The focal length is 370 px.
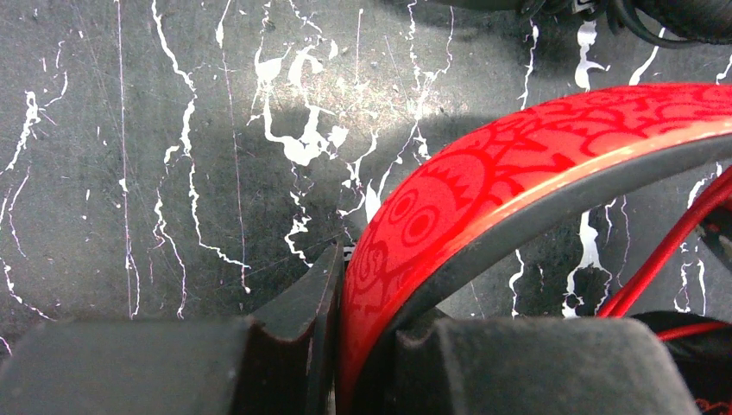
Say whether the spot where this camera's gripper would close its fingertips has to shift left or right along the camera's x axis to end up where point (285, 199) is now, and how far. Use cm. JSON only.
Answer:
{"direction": "left", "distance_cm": 2.6}

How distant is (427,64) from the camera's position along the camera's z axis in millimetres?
143

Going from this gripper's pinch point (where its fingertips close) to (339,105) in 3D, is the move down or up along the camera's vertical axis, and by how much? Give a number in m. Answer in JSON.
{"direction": "up", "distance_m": 0.057}

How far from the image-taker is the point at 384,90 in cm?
14.2

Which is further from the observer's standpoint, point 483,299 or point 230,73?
point 483,299

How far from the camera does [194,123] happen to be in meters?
0.13

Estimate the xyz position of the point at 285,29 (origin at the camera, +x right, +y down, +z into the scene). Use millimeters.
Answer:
(-26, -64, 132)

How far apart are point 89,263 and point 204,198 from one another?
4.8 centimetres

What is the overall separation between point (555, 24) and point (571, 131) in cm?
10.5

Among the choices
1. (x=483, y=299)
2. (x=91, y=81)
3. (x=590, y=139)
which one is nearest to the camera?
(x=590, y=139)

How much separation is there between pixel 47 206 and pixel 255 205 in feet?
0.23

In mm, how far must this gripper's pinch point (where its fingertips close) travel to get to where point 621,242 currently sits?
128

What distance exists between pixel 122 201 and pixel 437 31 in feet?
0.43

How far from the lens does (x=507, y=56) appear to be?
0.483 feet

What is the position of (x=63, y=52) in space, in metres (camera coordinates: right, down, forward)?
(-0.098, -0.052, 0.122)

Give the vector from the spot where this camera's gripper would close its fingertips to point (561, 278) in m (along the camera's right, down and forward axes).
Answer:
(0.096, 0.014, 0.022)

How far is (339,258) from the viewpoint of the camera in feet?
0.45

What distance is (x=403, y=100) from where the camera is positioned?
14.4 centimetres

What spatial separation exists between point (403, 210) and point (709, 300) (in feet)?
0.67

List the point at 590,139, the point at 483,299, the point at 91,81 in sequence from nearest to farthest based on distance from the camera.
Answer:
the point at 590,139, the point at 91,81, the point at 483,299

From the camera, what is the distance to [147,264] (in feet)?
0.46

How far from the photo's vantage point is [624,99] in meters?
0.07

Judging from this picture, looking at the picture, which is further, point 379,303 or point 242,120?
point 242,120

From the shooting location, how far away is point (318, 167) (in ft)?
0.47

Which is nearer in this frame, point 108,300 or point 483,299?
point 108,300

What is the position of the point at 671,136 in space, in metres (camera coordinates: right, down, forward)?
(0.052, -0.013, 0.062)

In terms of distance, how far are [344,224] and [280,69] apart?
0.06 meters
